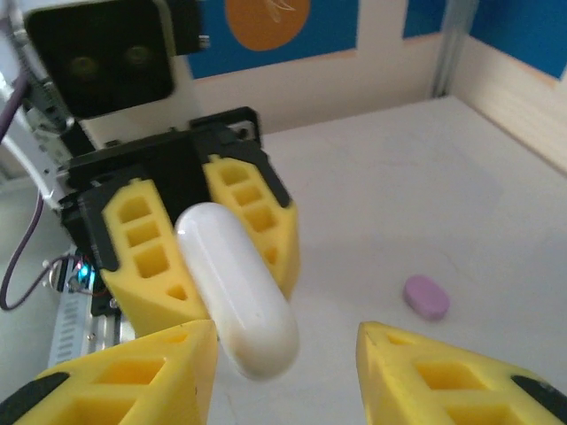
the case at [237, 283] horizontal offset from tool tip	0.014 meters left
